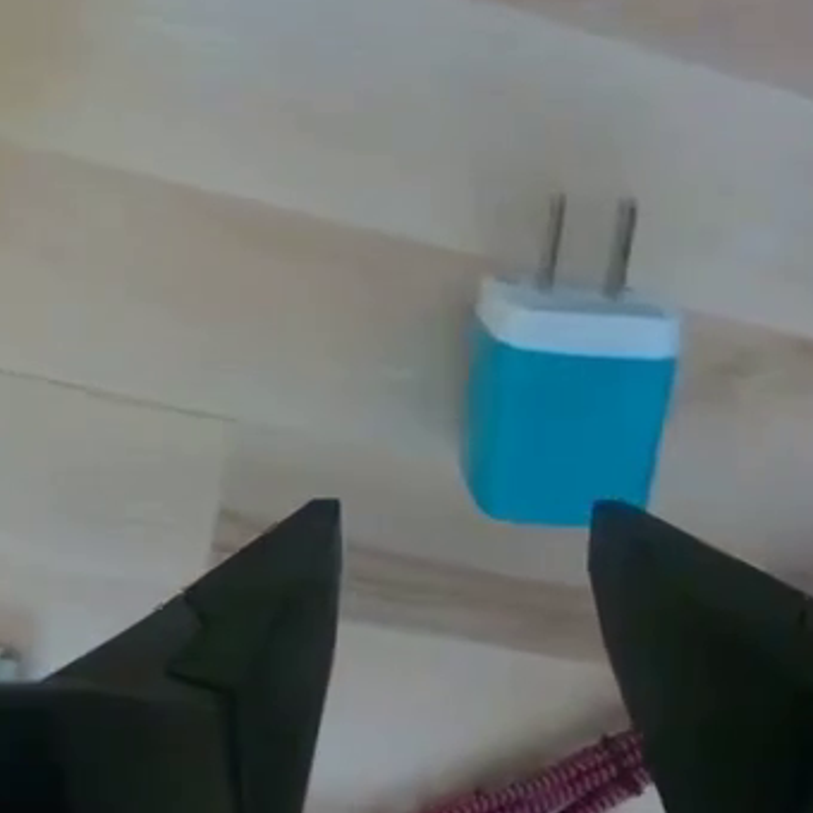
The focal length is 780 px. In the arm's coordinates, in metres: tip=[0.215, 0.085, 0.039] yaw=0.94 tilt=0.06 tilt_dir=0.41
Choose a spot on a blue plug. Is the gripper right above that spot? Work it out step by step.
Blue plug: pixel (575, 345)
Going straight down, the gripper lands at: (436, 383)
Gap right in the image ≈ 0.021 m
Gap up in the image ≈ 0.015 m
Image right, in the arm's axes = (cos(yaw), sin(yaw)) = (cos(0.94), sin(0.94)) = (0.590, 0.808)
Image up, in the arm's axes = (-sin(yaw), cos(yaw)) = (-0.808, 0.590)
Move = gap right × image right + gap up × image up = 0.021 × (0.590, 0.808) + 0.015 × (-0.808, 0.590) = (0.000, 0.026) m
New position = tip + move = (0.215, 0.085) + (0.000, 0.026) = (0.215, 0.111) m
Length of the move = √(0.000² + 0.026²) = 0.026 m
Lined up (within 0.02 m)? 0.026 ≥ 0.02, so no
